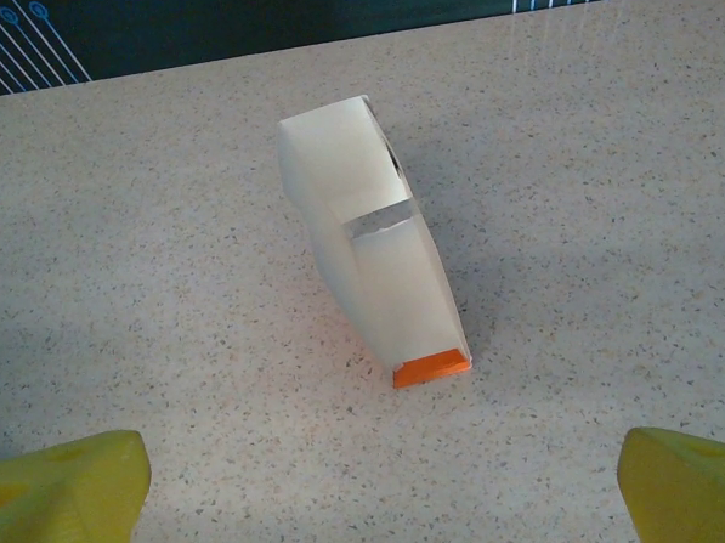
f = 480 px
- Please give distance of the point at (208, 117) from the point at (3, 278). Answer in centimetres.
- Somewhere around 24.4 cm.
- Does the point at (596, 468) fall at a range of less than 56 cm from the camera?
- Yes.
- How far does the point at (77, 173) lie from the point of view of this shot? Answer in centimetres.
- Estimated at 49.5 cm.
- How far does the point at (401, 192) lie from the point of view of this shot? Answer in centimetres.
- I'd estimate 34.5 cm.
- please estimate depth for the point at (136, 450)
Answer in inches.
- The point at (136, 450) sits about 3.6 in away.
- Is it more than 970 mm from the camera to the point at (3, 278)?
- No.
